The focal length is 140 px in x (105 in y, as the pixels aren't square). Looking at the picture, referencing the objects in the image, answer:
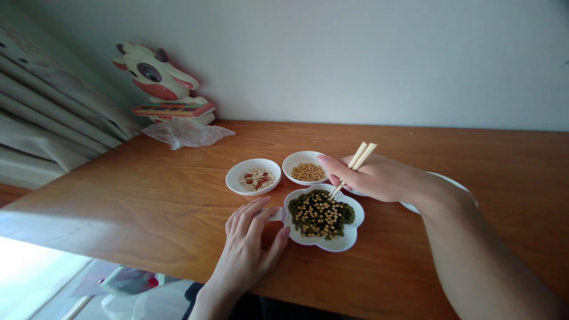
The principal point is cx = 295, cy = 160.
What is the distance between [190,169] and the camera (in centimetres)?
38.6

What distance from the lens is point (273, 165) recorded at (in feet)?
1.08

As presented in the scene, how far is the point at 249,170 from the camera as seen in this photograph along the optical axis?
0.35 meters

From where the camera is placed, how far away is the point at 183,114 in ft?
1.56

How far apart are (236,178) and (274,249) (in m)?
0.20

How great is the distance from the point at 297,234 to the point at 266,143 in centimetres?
34.8

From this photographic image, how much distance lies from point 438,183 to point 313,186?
19.3 centimetres

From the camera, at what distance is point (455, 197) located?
4.92 inches

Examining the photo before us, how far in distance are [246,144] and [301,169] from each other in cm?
23.4

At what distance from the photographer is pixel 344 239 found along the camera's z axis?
240mm

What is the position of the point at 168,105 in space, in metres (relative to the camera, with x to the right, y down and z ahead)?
(-0.468, -0.269, 0.510)

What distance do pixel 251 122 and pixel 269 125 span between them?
82 millimetres

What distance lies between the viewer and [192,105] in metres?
0.50

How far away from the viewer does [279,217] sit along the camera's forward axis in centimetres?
24.6

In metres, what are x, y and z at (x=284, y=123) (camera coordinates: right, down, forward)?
(-0.044, -0.196, 0.546)

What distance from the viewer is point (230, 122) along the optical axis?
22.08 inches

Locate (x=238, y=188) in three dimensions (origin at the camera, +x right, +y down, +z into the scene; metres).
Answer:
(-0.127, 0.083, 0.306)
